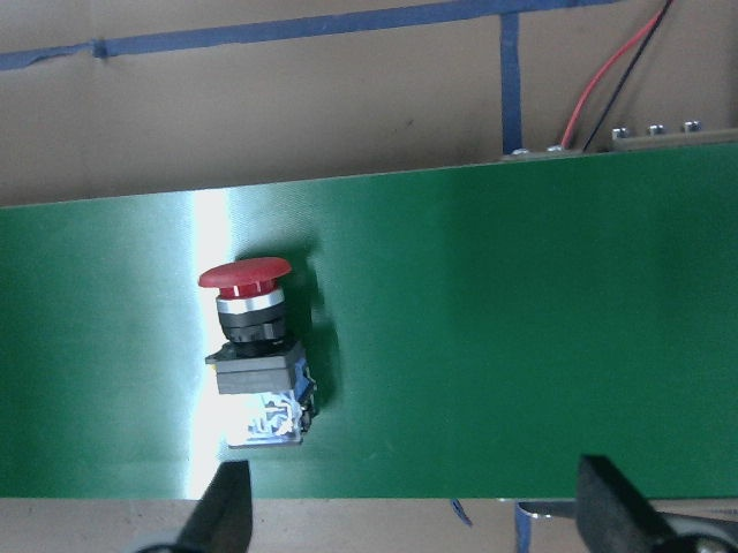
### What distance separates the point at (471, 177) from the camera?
22.9 cm

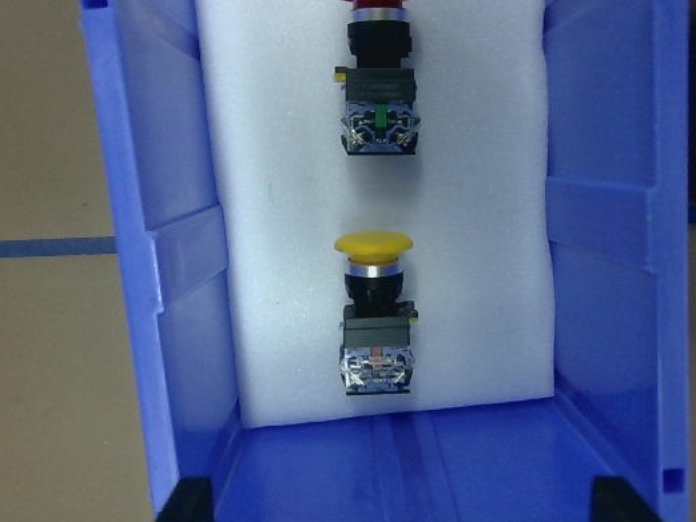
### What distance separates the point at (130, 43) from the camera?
22.2 cm

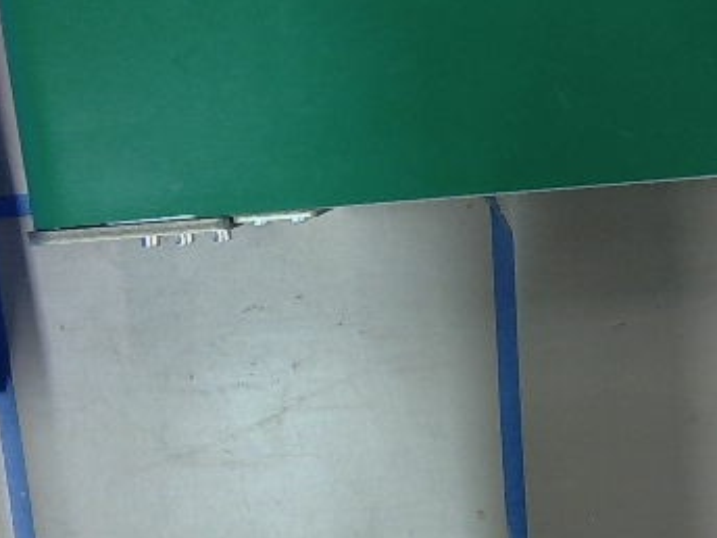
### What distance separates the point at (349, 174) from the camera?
37.2 cm

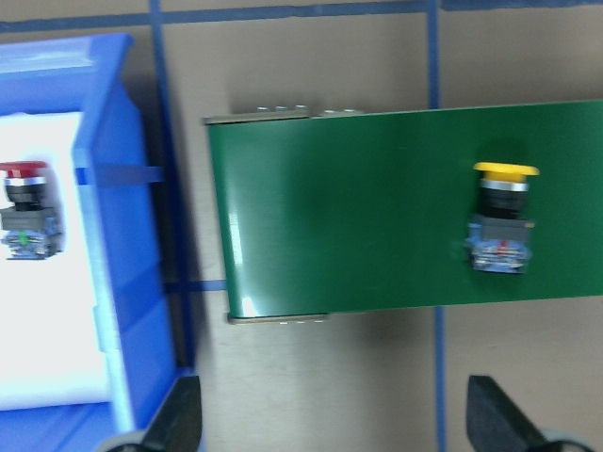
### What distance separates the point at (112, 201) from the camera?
28.7 cm

